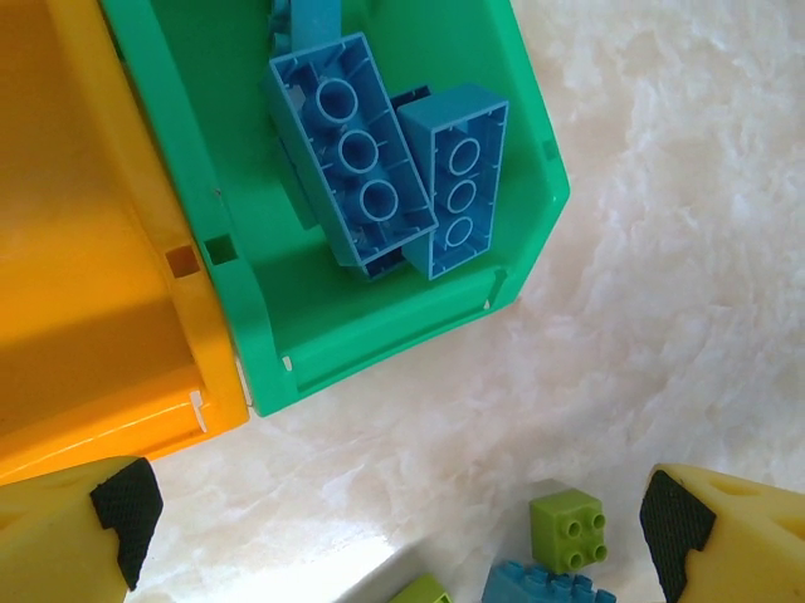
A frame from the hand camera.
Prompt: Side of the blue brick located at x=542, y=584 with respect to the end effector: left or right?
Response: Right

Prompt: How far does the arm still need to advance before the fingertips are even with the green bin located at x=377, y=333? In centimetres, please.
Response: 9.3cm

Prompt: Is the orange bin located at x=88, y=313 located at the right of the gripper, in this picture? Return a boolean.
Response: False

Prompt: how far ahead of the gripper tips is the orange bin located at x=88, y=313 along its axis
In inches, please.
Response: 3.6in

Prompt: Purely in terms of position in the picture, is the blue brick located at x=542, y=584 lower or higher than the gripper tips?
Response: Lower

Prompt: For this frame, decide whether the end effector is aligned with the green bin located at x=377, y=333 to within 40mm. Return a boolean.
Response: True

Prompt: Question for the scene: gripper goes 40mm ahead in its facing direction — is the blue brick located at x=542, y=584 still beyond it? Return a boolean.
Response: True

